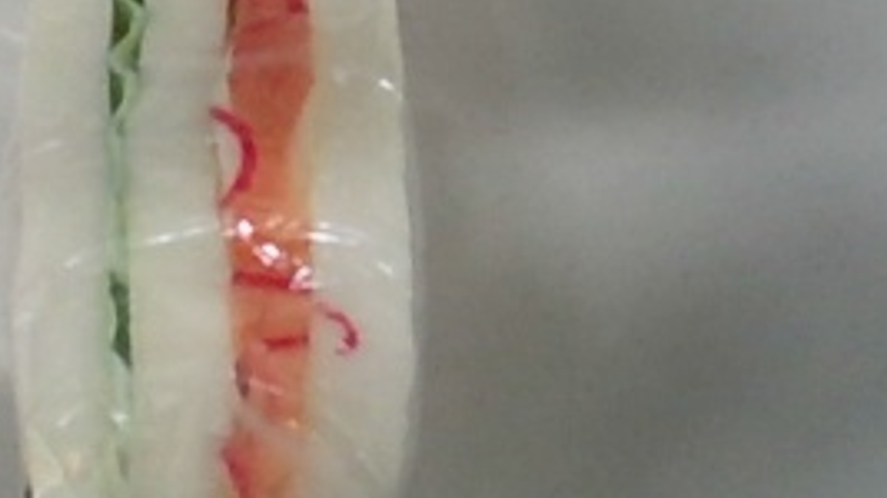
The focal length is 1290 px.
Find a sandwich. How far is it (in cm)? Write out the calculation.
Position in the image: (214, 429)
Edge pixels: (15, 362), (417, 357)
Apparent size = sqrt((417 - 15)**2 + (362 - 357)**2) = 402 px
Physical size ~ 4.5 cm
Depth = focal length * physical size / apparent size = 1290 * 4.5 / 402 = 14.4 cm
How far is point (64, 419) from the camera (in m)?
0.142
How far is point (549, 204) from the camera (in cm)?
21.4
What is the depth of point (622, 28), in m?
0.206
